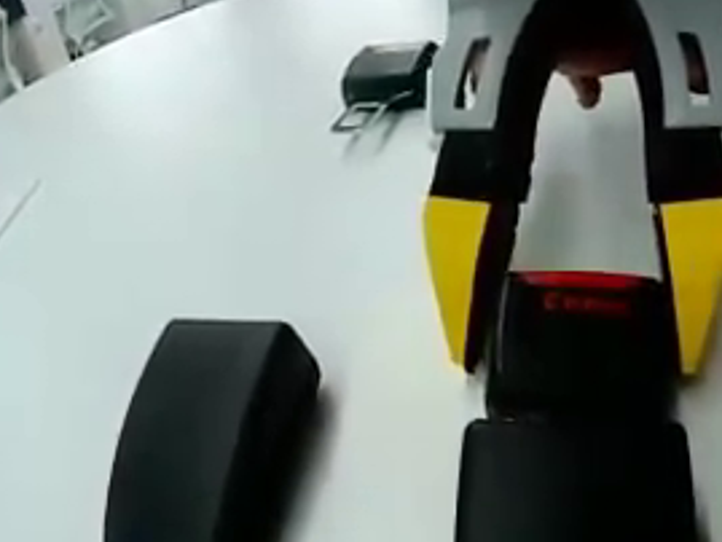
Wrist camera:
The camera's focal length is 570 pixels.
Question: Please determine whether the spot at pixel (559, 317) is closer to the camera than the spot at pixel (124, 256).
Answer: Yes.

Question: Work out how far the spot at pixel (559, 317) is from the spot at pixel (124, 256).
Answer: 22.2cm.

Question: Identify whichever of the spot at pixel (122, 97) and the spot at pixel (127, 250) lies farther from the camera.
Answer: The spot at pixel (122, 97).

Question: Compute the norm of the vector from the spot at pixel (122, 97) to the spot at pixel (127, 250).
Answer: 29.1cm.

